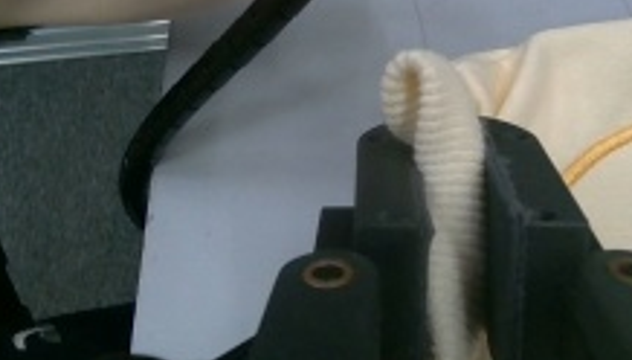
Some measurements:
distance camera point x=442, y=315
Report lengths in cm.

8.4

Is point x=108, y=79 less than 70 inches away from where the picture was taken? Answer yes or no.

Yes

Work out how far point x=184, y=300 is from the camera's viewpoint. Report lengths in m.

0.202

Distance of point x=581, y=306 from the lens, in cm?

6.7

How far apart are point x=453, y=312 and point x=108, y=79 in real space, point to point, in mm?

1104

